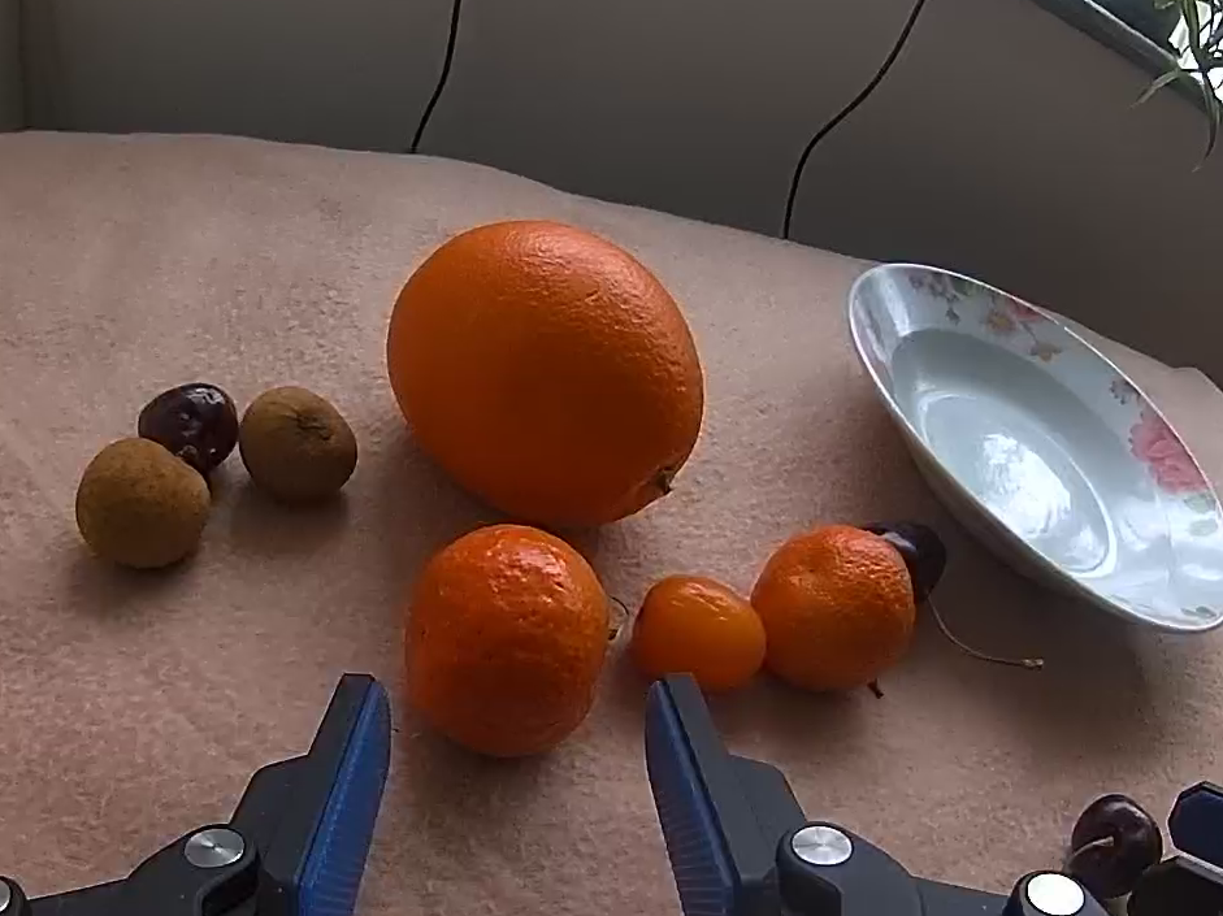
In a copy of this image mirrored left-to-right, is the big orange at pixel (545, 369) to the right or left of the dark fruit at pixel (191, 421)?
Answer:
Left
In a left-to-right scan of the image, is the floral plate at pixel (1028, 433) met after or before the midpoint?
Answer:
After
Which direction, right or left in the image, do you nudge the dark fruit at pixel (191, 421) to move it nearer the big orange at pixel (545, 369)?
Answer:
Right
